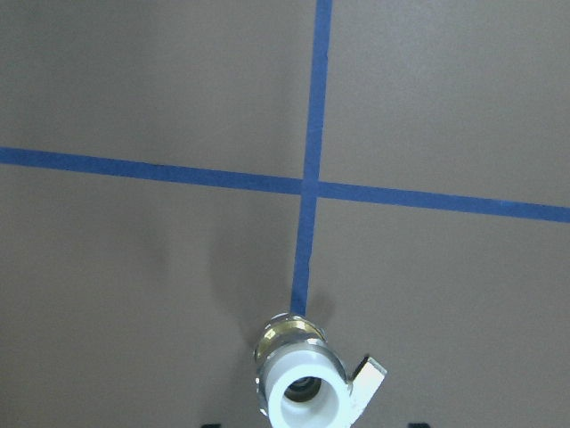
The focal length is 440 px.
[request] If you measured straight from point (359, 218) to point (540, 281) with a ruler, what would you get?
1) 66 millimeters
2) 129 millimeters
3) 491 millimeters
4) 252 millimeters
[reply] 2
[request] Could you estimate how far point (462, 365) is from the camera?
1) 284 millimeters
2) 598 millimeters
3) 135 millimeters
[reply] 1
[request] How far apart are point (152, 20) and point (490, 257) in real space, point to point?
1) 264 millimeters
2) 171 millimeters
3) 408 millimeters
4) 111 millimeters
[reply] 1
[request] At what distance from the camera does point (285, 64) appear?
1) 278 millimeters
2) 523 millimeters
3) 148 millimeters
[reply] 1
